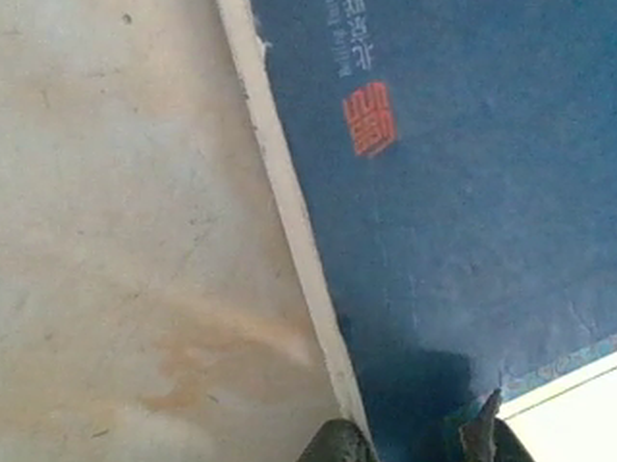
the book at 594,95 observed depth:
91 mm
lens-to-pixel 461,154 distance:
87 mm
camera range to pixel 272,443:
92 mm
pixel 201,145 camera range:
83 mm
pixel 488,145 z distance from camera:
88 mm
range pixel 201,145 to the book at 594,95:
48 mm
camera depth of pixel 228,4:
79 mm
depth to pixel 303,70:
81 mm
